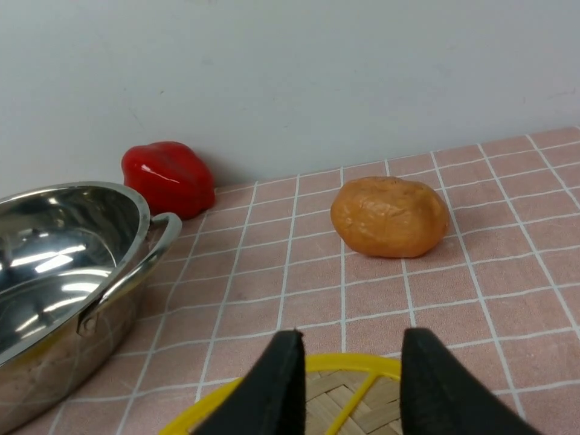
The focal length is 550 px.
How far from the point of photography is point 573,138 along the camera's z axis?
46.2 centimetres

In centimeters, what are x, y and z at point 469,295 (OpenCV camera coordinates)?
(11.2, 4.9, 33.5)

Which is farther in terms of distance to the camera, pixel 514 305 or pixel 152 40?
pixel 152 40

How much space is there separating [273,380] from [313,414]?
14.8 cm

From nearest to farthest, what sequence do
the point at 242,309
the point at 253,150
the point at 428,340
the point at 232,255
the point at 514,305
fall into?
the point at 428,340 < the point at 514,305 < the point at 242,309 < the point at 232,255 < the point at 253,150

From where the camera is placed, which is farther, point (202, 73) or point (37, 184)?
point (37, 184)

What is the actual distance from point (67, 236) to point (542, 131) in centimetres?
42.8

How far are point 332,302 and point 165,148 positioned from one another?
0.236 meters

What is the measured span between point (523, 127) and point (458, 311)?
0.244 meters

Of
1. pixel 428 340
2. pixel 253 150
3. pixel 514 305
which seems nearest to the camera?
pixel 428 340

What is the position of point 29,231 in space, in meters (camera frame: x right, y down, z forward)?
(-0.217, 0.012, 0.479)

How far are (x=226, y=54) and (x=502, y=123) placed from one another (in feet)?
0.838

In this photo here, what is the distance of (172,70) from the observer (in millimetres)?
493

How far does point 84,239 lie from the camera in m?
0.472

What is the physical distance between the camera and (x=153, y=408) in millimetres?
334

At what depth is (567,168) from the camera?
42.6cm

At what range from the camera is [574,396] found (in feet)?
0.835

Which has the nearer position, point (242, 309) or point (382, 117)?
point (242, 309)

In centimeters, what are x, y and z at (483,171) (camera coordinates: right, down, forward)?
(16.6, -4.0, 46.0)

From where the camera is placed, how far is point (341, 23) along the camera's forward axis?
0.454 meters

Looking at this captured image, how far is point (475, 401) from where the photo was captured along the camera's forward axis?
0.268ft

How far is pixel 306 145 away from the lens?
52.5cm

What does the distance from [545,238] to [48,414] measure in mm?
340
